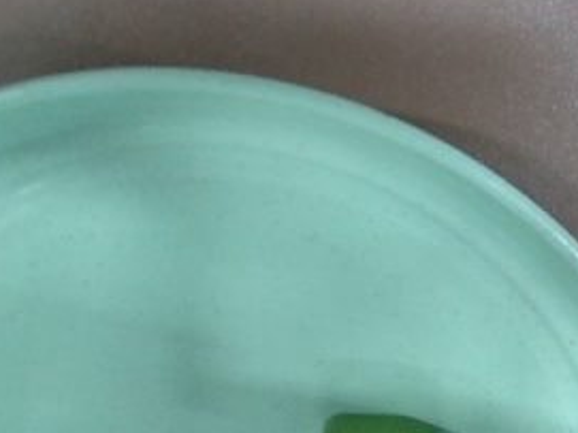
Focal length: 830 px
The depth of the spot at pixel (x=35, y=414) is 17.5 cm.
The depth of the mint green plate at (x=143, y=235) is 16.4 cm.
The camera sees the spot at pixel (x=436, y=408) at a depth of 16.0 cm.
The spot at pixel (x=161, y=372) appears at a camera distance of 16.9 cm.
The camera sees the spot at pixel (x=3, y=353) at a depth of 17.4 cm.
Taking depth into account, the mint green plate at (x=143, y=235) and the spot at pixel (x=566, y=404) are 8.7 cm apart.
